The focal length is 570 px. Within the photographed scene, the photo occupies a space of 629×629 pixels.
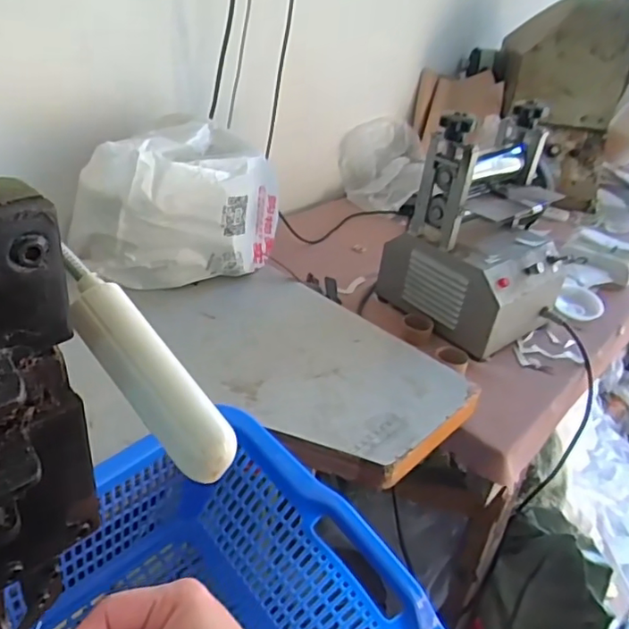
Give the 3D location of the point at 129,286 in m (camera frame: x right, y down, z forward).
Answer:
(-0.243, -0.037, 0.741)

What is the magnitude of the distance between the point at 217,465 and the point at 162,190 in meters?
0.516

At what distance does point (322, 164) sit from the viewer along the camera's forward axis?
46.62 inches

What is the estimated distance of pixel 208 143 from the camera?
0.744 m

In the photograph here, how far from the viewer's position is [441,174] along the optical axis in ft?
2.447

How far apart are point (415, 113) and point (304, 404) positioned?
880 millimetres

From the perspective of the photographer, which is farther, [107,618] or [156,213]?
[156,213]

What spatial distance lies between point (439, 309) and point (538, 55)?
690 mm

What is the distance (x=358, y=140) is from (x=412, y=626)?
3.109ft

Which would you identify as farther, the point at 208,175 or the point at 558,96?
the point at 558,96

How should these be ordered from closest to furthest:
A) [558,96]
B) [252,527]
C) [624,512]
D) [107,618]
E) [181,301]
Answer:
[107,618] < [252,527] < [181,301] < [558,96] < [624,512]

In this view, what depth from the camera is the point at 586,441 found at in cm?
130.0

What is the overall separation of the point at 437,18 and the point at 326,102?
0.361 metres

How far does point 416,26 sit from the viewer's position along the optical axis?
122.9 centimetres

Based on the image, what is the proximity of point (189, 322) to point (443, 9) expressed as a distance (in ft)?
3.232

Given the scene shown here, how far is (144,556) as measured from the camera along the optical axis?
579mm

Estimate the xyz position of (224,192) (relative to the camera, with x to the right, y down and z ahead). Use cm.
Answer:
(-11.2, -15.1, 70.4)

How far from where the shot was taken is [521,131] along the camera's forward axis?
2.654 ft

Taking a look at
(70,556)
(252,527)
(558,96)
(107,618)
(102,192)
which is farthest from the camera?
(558,96)

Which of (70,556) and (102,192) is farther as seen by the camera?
(102,192)

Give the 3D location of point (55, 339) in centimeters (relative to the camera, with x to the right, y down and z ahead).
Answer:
(-8.2, 0.8, 18.0)

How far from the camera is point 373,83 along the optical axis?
118.0 cm

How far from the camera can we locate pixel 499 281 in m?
0.747
